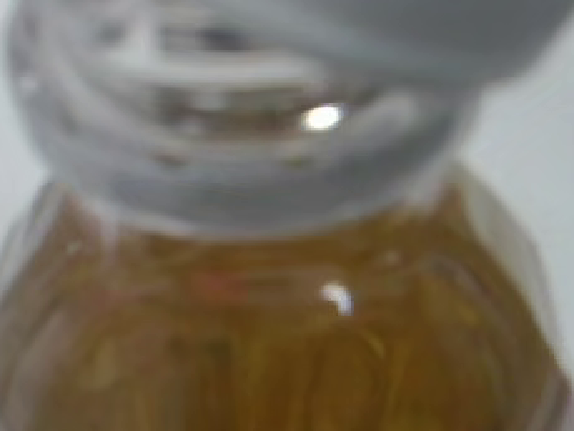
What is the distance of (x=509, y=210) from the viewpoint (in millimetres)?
321

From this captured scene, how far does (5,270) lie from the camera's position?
346mm

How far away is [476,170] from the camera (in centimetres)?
34.1

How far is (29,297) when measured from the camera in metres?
0.331

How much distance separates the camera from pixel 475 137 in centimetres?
35.3

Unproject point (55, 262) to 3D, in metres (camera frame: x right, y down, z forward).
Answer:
(-0.099, 0.020, 0.346)

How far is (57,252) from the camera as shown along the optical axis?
35.1 centimetres

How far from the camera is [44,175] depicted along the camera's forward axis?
0.389m

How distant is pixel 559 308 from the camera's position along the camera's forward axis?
28.4 cm

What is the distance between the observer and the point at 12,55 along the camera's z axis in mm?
473
